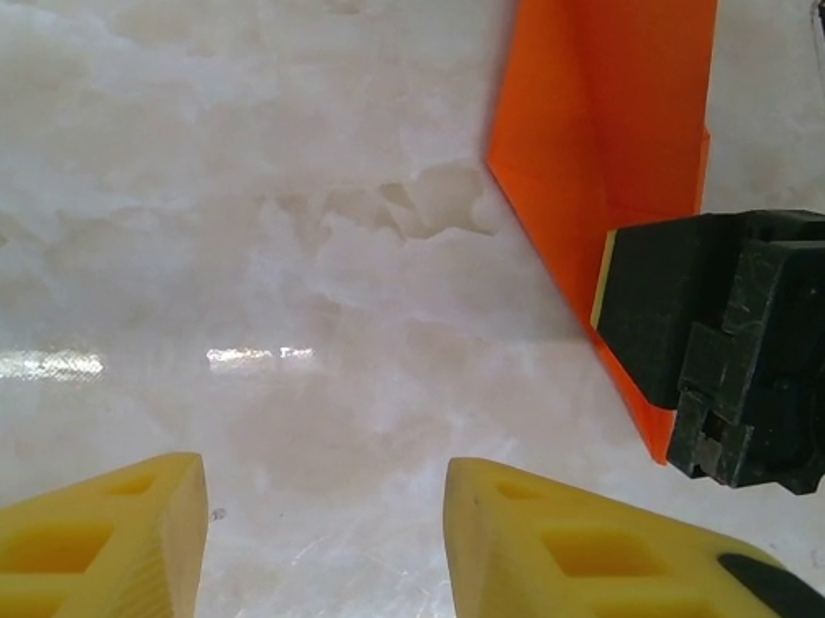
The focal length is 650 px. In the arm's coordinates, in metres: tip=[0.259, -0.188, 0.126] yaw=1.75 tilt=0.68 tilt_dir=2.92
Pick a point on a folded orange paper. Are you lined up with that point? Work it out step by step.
Folded orange paper: at (594, 133)
Where the gripper would land if lowered straight down: (217, 416)
Offset right in the image ≈ 0.142 m
Offset up in the image ≈ 0.105 m
Image right, in the arm's axes = (cos(yaw), sin(yaw)) = (cos(1.75), sin(1.75)) = (-0.178, 0.984)
Image up, in the arm's axes = (-sin(yaw), cos(yaw)) = (-0.984, -0.178)
Move = offset right · image right + offset up · image up = 0.142 · (-0.178, 0.984) + 0.105 · (-0.984, -0.178) = (-0.129, 0.121) m
Target = tip + move = (0.259, -0.188) + (-0.129, 0.121) = (0.130, -0.067) m
Length of the move = √((-0.129)² + 0.121²) = 0.177 m
Lined up (within 0.02 m)? 0.177 ≥ 0.02, so no
